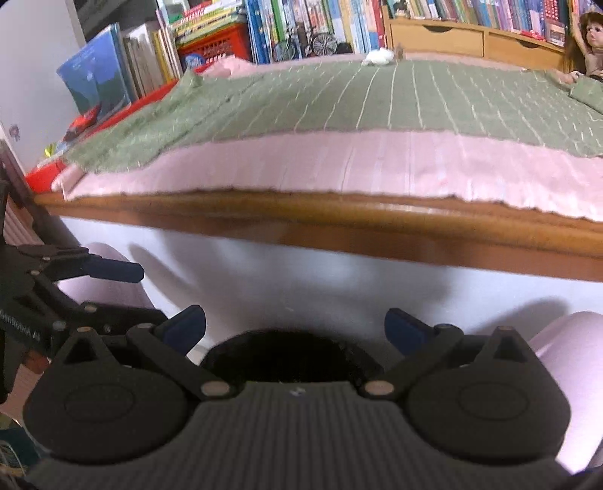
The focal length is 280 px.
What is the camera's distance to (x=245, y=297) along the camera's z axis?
0.368 meters

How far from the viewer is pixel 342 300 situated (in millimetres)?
301

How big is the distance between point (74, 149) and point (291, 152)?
0.362 m

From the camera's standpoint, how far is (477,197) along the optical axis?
0.141 m

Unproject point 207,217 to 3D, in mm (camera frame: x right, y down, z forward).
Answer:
(-82, -20, 243)

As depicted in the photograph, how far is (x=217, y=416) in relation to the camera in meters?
0.046

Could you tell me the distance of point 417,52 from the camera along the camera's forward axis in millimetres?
506

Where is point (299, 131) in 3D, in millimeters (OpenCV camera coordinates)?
(1, -98, 242)

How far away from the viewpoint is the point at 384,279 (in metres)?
0.255

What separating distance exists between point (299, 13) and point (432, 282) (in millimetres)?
703

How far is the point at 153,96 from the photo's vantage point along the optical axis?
48.2cm

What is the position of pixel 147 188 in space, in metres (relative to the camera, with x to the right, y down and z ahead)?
(-0.147, -0.050, 0.240)

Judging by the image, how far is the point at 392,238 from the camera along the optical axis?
0.186m

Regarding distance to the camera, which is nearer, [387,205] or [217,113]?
[387,205]

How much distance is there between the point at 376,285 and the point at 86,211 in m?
0.428

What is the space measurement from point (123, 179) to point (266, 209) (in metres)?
0.200

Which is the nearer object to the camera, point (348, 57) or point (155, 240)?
point (155, 240)

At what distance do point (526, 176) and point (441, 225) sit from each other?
79 millimetres

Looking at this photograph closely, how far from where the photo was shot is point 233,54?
62.3cm

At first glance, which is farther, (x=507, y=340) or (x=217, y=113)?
(x=217, y=113)

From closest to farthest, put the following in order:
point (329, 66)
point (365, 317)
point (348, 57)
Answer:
point (365, 317), point (329, 66), point (348, 57)

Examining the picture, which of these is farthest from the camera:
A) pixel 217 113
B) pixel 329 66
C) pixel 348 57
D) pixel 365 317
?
pixel 348 57

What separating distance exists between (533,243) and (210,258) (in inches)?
12.68
